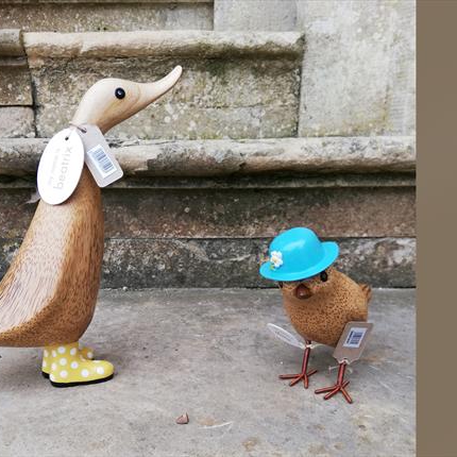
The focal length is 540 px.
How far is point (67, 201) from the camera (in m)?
0.490
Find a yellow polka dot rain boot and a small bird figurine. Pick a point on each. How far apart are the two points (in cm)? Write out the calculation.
Yellow polka dot rain boot: at (74, 367), depth: about 50.7 cm
Small bird figurine: at (61, 260), depth: about 47.5 cm
Difference in the image plane: about 10.1 cm
Depth difference = 50.7 - 47.5 = 3.2 cm
Total distance = sqrt(difference in the image plane^2 + depth difference^2) = sqrt(10.1^2 + 3.2^2) = 10.6 cm
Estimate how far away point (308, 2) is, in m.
0.741
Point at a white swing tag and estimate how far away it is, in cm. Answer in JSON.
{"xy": [60, 167], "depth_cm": 49.4}
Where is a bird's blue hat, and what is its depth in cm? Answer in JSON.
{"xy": [298, 255], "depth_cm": 47.7}
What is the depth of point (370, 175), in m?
0.734
